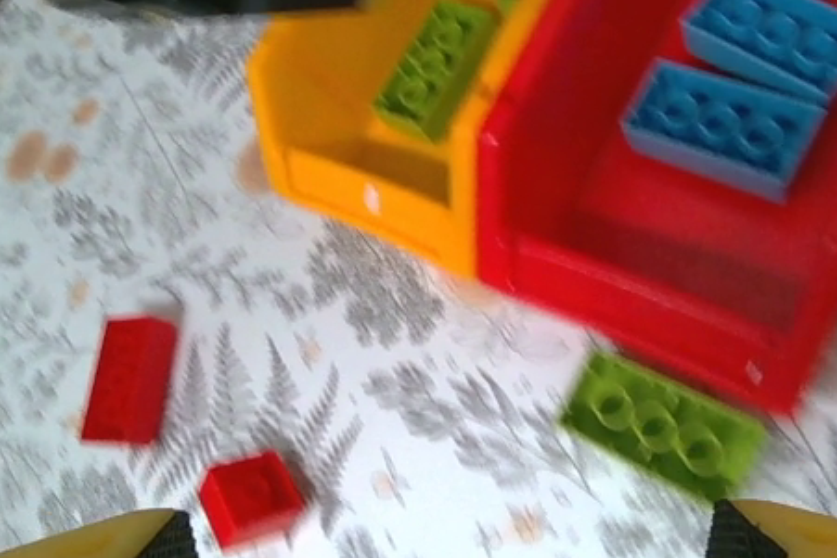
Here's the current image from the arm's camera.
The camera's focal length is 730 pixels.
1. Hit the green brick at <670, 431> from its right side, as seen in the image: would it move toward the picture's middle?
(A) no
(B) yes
B
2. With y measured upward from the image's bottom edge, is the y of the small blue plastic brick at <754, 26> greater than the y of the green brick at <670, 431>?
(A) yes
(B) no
A
